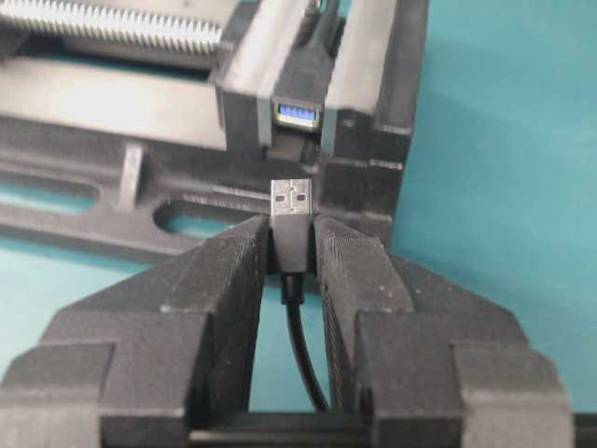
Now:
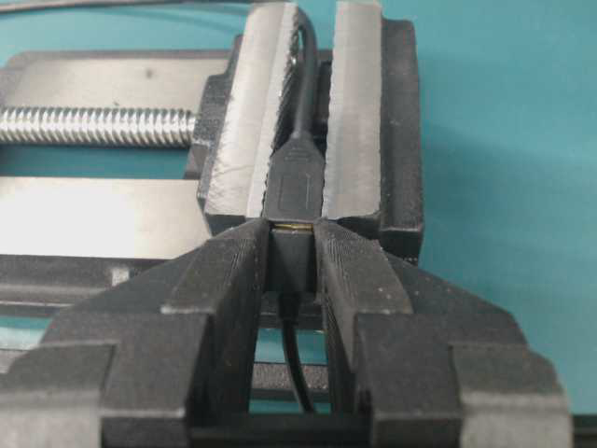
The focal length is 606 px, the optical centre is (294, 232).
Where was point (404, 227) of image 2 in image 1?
[396, 126]
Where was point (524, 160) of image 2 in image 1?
[513, 130]
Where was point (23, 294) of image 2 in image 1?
[40, 165]
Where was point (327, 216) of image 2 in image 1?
[330, 103]
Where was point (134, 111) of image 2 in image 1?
[170, 20]
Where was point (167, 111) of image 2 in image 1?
[199, 24]
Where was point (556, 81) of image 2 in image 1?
[551, 76]
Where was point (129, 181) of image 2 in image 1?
[154, 81]
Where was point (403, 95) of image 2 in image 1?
[411, 36]
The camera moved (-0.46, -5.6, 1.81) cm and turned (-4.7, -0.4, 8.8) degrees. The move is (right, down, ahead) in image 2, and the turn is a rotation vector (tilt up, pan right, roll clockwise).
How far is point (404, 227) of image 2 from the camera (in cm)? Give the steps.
In image 1: (396, 126)
Lens distortion: small
Corrected for the turn = (396, 126) rotated by (4.7, 0.4, -8.8) degrees = (381, 59)
Parallax in y = 59 − 227 = -168 px
Pixels from centre = 59 − 232 = -173 px
Depth = (focal length × move down − pixels from centre × move ahead) / parallax = (606 × (-5.6) − (-173) × 1.81) / (-168) = (-3393.6 − (-313.13)) / (-168) = -3080.47 / (-168) = 18.3 cm
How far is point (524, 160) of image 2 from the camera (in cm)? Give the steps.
In image 1: (513, 130)
Lens distortion: small
Corrected for the turn = (513, 130) rotated by (4.7, 0.4, -8.8) degrees = (500, 44)
Parallax in y = 44 − 160 = -116 px
Pixels from centre = 44 − 232 = -188 px
Depth = (focal length × move down − pixels from centre × move ahead) / parallax = (606 × (-5.6) − (-188) × 1.81) / (-116) = (-3393.6 − (-340.28)) / (-116) = -3053.32 / (-116) = 26.3 cm
